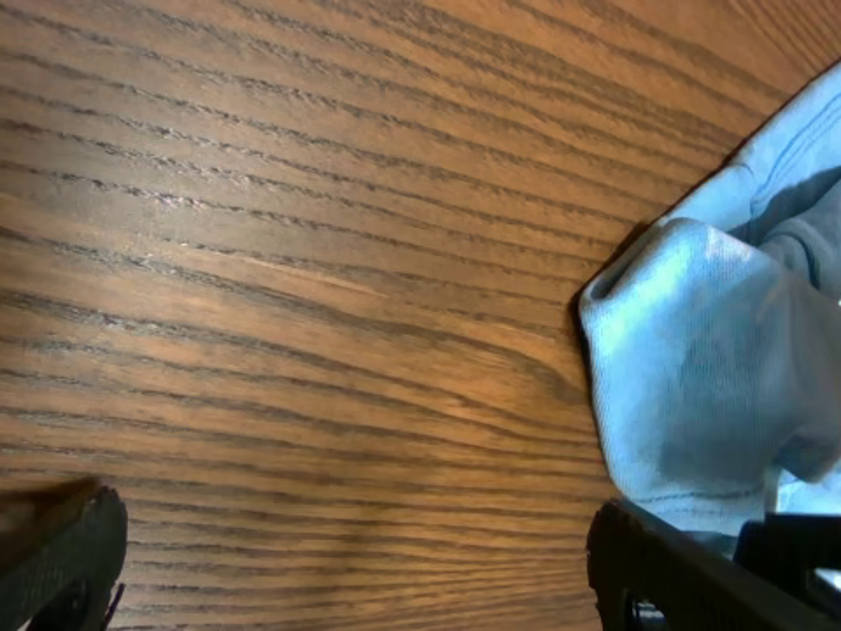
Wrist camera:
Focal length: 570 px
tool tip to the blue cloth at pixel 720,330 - 5.0 inches
